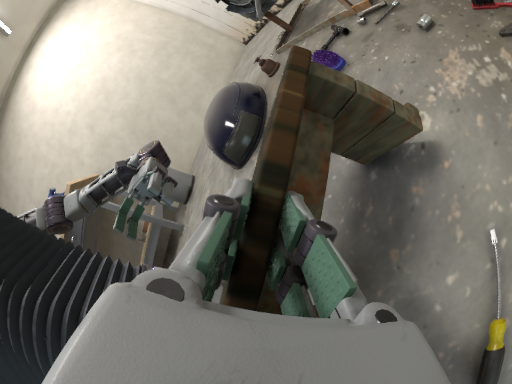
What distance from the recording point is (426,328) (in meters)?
0.13

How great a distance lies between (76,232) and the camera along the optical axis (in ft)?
3.19

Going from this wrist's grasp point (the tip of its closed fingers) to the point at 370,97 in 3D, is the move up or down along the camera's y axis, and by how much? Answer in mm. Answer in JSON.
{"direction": "up", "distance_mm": 120}

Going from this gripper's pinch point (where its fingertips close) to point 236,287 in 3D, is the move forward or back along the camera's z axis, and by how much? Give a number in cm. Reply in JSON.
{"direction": "back", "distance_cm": 1.8}

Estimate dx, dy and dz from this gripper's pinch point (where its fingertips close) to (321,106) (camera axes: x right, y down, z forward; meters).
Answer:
(0.071, -0.120, 0.074)

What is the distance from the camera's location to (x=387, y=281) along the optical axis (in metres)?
0.21

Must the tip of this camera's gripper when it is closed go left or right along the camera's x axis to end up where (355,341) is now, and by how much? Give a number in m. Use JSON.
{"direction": "right", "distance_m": 0.018}

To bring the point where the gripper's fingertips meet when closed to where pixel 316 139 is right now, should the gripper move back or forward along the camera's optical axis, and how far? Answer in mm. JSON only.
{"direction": "forward", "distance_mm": 80}

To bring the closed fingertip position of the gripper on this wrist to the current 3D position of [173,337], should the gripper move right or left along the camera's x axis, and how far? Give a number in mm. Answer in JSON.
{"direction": "left", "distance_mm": 16}

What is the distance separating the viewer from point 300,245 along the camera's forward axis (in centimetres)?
9.3

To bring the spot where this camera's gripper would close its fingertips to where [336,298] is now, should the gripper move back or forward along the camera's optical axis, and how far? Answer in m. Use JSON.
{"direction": "back", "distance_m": 0.071}

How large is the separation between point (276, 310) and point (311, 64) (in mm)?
240

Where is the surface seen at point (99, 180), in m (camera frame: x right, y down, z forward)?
(-0.436, -0.032, 0.435)

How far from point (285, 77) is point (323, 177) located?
0.348ft

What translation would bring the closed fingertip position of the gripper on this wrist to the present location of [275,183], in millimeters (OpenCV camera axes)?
(10, -29, -2)

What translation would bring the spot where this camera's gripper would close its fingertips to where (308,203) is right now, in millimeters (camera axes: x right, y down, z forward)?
(49, -13, 64)

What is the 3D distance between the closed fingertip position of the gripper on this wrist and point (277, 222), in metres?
0.01

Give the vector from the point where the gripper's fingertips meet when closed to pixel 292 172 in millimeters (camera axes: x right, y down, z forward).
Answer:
(34, -43, 68)

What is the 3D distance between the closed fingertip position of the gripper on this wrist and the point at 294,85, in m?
0.12

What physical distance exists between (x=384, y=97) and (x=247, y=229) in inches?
7.72
